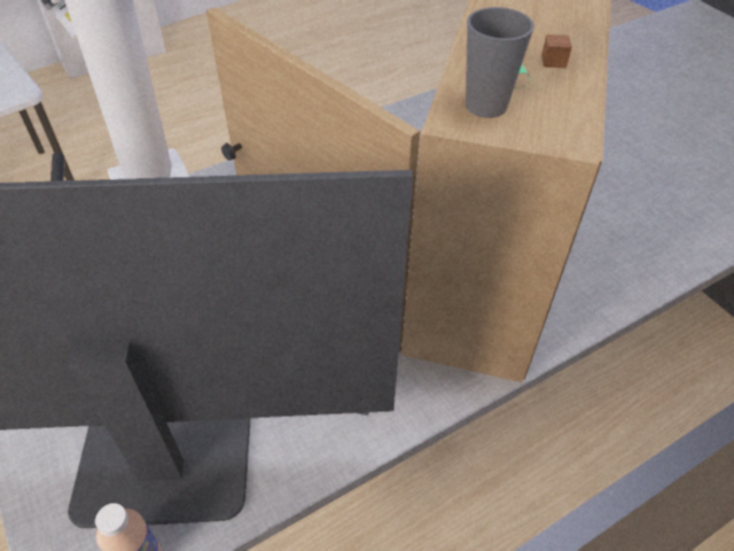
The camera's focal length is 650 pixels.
Question: From the camera's point of view, is the monitor at x=195, y=321 or the cube at x=556, y=51 farther away?
Answer: The cube

Question: Tell me the distance from the viewpoint to the spot at x=93, y=163.
Answer: 251.0 centimeters

Question: how far away is the monitor at x=195, y=321 from the cube at x=556, y=51
Answer: 50.2 centimeters

Question: which one is more distant the spot at x=301, y=529 or the cup at x=494, y=57
Answer: The spot at x=301, y=529

